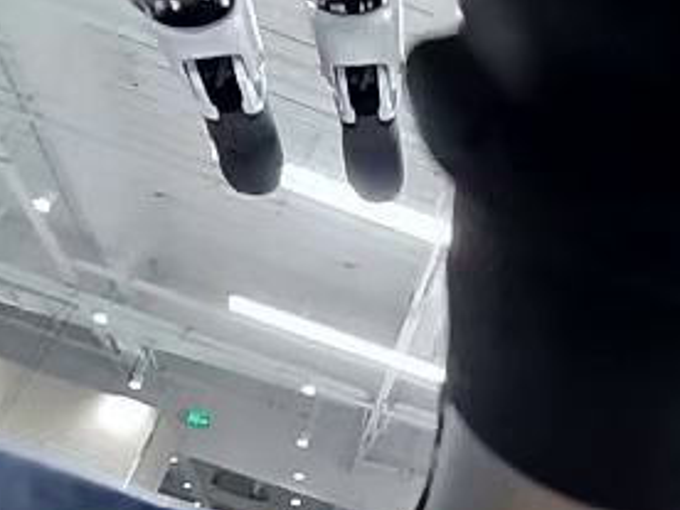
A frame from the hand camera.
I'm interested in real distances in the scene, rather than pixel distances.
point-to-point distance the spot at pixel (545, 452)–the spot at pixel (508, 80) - 0.03 meters
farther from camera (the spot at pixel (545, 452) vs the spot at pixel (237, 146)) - the spot at pixel (237, 146)
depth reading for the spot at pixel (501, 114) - 0.05 meters
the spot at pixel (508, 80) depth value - 0.05 meters
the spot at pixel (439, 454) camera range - 0.07 meters
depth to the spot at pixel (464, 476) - 0.06 meters
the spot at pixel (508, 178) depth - 0.05 meters
